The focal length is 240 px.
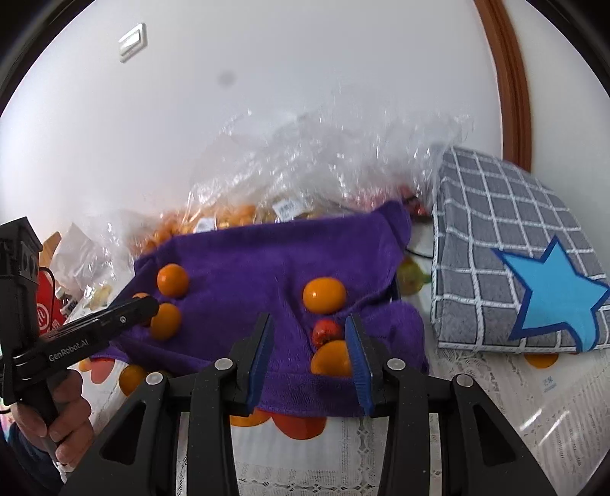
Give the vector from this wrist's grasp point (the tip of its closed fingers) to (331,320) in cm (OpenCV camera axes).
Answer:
(1.6, 0.8, 4.0)

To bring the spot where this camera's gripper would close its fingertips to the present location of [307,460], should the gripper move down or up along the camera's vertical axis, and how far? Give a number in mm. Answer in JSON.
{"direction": "down", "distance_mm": 87}

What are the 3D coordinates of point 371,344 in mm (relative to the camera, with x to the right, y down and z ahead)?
(27, 37, 96)

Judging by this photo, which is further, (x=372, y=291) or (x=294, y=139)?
(x=294, y=139)

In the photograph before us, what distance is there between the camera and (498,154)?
36.0 cm

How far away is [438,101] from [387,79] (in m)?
0.11

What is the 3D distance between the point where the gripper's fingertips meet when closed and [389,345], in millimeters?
56

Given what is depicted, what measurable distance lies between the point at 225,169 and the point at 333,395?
406 mm

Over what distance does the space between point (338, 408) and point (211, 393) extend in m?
0.09

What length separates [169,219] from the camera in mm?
431

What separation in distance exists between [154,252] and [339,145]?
0.32 metres

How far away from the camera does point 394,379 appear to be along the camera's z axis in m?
0.07

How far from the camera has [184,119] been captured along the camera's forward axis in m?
0.38

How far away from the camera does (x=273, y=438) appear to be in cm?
12.1

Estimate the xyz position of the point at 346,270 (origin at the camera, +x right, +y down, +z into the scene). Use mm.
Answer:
(39, 11, 246)

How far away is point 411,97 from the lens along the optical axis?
33.6 centimetres

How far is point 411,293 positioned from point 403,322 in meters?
0.08

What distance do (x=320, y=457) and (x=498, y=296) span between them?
0.18m

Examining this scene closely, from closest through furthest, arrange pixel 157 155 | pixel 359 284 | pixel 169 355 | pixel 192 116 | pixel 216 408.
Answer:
pixel 216 408, pixel 169 355, pixel 359 284, pixel 192 116, pixel 157 155

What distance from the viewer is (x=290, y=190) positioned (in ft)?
1.14

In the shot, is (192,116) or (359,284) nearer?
(359,284)

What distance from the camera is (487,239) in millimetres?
199

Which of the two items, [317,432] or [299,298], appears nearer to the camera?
[317,432]

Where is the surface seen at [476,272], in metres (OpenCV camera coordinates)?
(0.154, 0.012, 0.177)

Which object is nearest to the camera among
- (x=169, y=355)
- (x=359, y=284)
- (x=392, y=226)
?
(x=169, y=355)

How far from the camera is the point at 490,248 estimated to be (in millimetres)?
191

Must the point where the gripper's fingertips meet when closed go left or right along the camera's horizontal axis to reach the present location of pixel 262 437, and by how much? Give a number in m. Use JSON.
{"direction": "left", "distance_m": 0.032}
